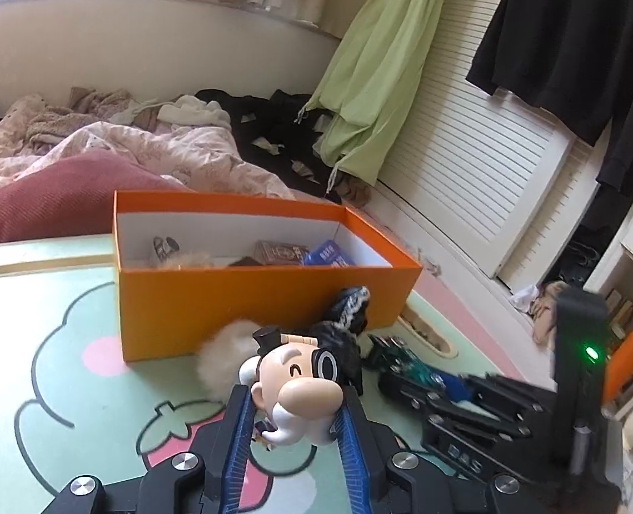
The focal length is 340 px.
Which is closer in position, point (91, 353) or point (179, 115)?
point (91, 353)

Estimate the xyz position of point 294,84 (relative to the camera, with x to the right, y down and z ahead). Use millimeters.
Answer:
(-79, -752, 1344)

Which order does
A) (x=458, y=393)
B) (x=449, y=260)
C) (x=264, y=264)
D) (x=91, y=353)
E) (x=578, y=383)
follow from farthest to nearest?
(x=449, y=260) → (x=264, y=264) → (x=458, y=393) → (x=91, y=353) → (x=578, y=383)

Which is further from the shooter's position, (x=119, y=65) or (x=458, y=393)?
(x=119, y=65)

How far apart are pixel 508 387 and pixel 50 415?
0.943 ft

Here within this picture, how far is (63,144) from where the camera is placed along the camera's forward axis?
19.36 inches

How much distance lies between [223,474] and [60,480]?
0.117 m

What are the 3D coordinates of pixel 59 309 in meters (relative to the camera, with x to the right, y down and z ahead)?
(-0.184, 0.031, 0.194)

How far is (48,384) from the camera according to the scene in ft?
0.463

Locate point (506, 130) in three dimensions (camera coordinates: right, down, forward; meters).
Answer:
(0.508, -0.356, 0.773)

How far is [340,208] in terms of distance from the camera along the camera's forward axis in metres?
0.370

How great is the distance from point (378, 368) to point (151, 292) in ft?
0.530

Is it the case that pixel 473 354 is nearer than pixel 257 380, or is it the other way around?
pixel 257 380

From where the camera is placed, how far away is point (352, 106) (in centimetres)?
99.8

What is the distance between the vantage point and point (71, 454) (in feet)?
0.375

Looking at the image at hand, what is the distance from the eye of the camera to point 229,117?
3.589ft

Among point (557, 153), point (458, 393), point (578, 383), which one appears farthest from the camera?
point (557, 153)

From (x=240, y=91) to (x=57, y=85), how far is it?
2.419ft

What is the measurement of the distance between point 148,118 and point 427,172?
0.926 metres

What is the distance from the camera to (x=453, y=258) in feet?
3.002

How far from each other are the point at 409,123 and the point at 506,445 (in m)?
1.094

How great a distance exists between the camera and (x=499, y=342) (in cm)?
76.0

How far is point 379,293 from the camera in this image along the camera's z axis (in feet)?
0.890
